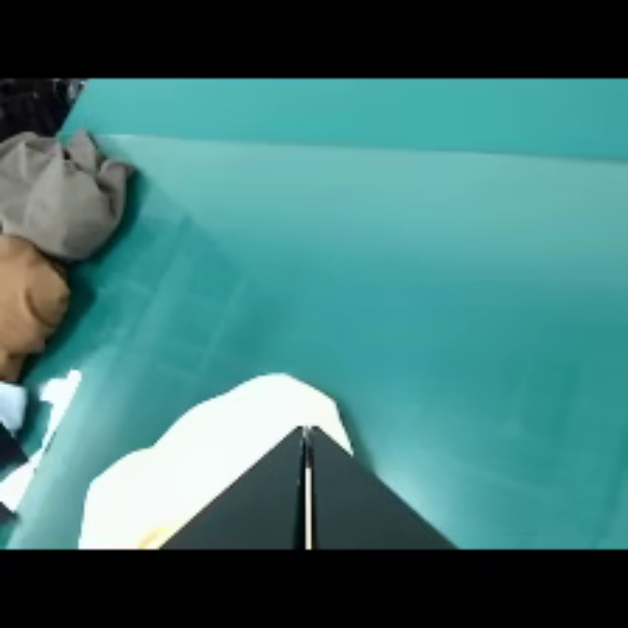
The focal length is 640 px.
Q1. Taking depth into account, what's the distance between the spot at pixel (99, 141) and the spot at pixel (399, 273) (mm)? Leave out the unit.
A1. 552

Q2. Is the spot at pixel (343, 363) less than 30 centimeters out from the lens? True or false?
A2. False.

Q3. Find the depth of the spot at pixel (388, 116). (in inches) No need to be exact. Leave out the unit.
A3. 29

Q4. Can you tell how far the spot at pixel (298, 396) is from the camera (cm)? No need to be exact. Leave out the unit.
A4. 62

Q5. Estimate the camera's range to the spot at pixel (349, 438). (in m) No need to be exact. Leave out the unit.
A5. 0.60

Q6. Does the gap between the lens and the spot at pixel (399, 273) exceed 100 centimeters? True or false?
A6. False.

